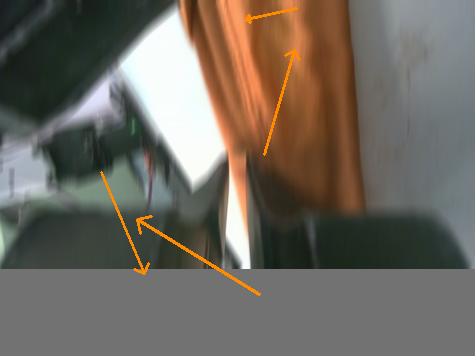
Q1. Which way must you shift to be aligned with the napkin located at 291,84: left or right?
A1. right

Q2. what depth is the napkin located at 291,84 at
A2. around 98 mm

